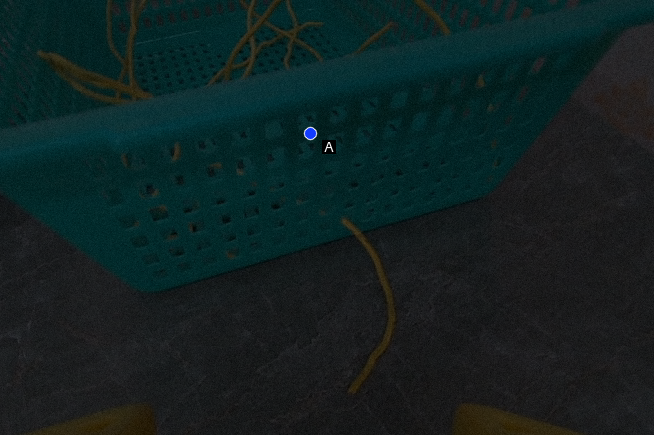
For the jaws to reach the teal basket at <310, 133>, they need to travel 0.2 cm right, 4.9 cm up and 7.7 cm forward.
